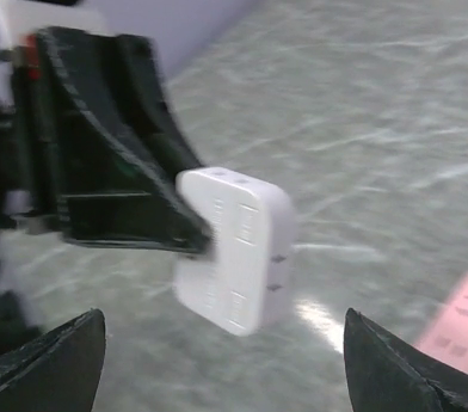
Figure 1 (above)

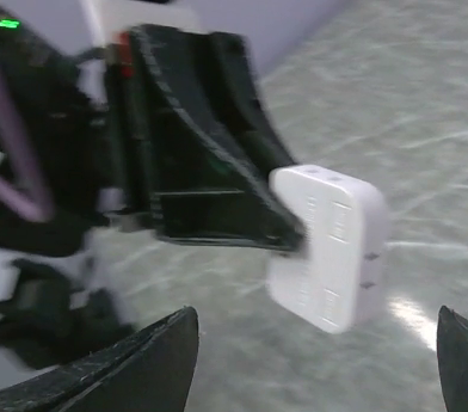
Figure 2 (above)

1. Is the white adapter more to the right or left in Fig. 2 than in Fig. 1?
right
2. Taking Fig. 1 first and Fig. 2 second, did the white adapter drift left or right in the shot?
right
